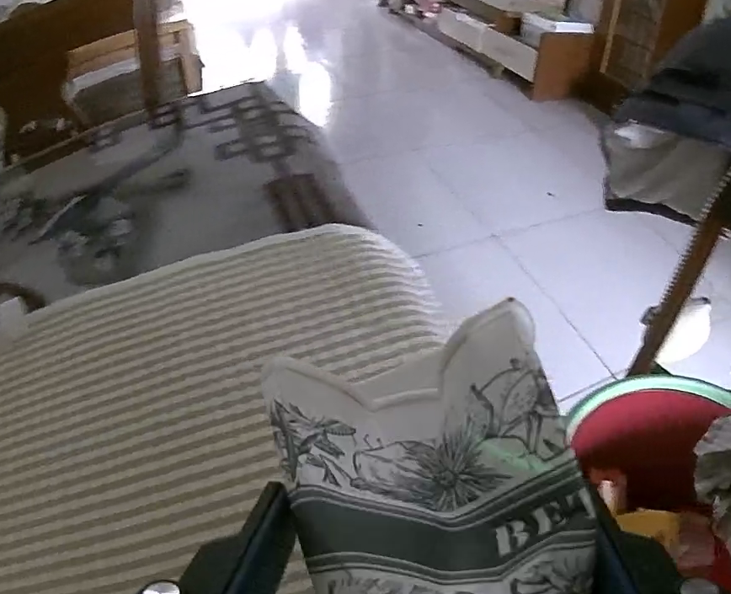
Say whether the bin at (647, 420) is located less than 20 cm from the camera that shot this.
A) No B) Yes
A
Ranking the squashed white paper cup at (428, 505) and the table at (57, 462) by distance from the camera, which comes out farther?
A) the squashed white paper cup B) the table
B
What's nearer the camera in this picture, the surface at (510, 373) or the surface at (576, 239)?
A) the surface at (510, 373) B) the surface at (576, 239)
A
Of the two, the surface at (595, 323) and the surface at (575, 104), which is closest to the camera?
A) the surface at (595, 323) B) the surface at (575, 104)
A
